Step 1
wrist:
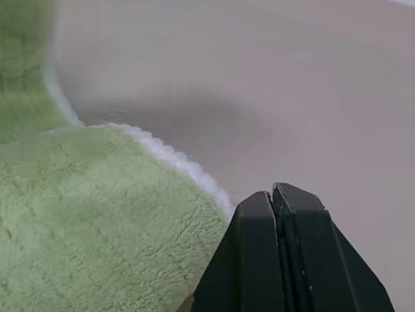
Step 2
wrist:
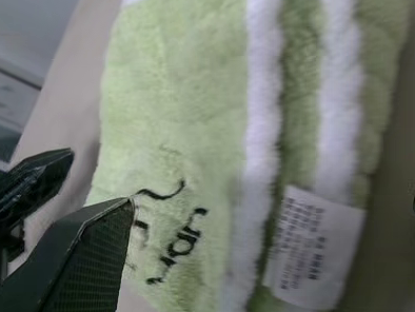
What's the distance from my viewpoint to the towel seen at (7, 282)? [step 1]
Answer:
By my estimate, the towel seen at (7, 282) is 11.2 cm from the camera.
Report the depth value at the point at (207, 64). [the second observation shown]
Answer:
The point at (207, 64) sits 10.6 cm from the camera.
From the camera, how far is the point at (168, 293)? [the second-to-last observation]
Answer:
Looking through the camera, the point at (168, 293) is about 11.0 cm away.
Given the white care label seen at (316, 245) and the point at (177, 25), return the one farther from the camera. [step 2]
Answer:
Between the white care label seen at (316, 245) and the point at (177, 25), the greater distance from the camera belongs to the point at (177, 25).
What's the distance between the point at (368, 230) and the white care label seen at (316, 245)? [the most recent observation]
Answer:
The distance of the point at (368, 230) from the white care label seen at (316, 245) is about 1.9 cm.
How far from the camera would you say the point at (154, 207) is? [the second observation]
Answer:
The depth of the point at (154, 207) is 14.1 cm.
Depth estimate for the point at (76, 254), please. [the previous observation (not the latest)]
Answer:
In camera coordinates, the point at (76, 254) has a depth of 11.6 cm.
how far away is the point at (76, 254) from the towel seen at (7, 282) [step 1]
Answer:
The actual distance between the towel seen at (7, 282) and the point at (76, 254) is close to 1.9 cm.
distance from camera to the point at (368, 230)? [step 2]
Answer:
The camera depth at the point at (368, 230) is 10.0 cm.
